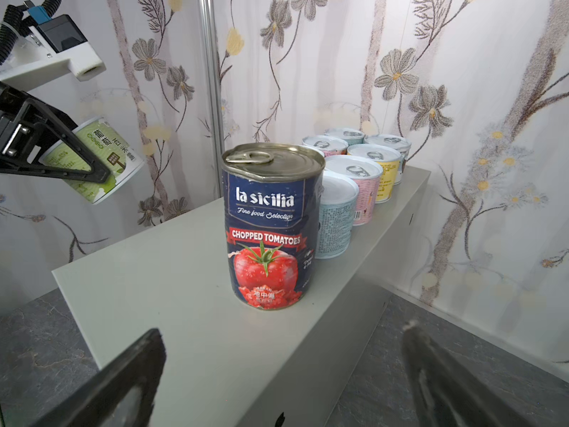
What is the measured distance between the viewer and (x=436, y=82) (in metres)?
0.504

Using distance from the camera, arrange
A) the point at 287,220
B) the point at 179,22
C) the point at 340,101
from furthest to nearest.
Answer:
the point at 179,22 → the point at 340,101 → the point at 287,220

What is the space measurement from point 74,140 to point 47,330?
557 mm

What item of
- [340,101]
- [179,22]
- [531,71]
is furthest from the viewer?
[179,22]

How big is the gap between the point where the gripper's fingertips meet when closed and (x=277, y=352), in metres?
0.082

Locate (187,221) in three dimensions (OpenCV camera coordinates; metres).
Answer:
(-0.118, 0.009, 0.293)

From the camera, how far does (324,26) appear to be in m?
0.590

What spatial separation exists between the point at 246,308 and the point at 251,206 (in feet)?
0.282

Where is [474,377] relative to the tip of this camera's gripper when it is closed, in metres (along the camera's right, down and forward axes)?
(0.057, -0.002, -0.024)

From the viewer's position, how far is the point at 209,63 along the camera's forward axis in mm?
808

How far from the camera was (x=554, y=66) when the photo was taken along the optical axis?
1.317ft

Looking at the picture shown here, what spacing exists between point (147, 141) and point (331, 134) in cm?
61.6

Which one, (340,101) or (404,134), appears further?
(340,101)

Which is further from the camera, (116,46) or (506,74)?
(116,46)

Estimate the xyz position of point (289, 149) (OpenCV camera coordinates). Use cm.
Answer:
(0.5, -5.0, 19.8)

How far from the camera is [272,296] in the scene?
0.609 ft

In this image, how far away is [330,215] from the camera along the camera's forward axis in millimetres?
223

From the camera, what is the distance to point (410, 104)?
548 mm

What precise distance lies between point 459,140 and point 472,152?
3.5 cm

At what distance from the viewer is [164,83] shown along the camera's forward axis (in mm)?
734

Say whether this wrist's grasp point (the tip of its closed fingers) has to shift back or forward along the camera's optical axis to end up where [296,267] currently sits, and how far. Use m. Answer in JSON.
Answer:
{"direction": "forward", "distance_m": 0.085}

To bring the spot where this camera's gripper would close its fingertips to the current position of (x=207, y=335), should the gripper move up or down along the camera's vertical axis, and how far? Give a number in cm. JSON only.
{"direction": "down", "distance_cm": 3.4}

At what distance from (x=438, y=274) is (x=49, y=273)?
104.4 cm

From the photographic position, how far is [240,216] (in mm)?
161

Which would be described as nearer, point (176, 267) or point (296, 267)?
point (296, 267)

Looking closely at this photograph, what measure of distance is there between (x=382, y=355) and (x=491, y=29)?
2.071ft

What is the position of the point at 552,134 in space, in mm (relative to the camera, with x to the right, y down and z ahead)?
(483, -134, 433)
